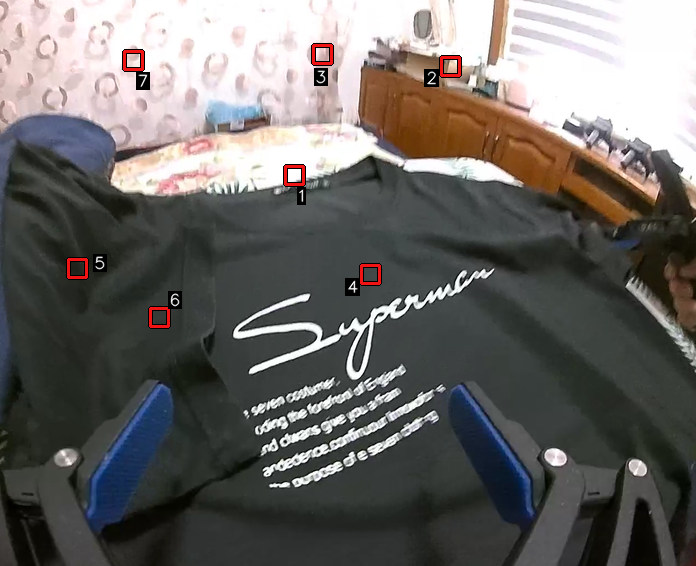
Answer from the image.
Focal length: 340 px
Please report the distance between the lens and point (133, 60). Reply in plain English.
It's roughly 1261 millimetres from the lens.
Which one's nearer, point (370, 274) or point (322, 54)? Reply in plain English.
point (370, 274)
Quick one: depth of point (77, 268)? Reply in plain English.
About 152 millimetres from the camera.
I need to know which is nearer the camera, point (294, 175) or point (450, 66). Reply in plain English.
Point (294, 175).
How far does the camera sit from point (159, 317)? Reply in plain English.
181 millimetres or so.
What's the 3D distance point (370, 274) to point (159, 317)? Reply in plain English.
Around 148 millimetres.
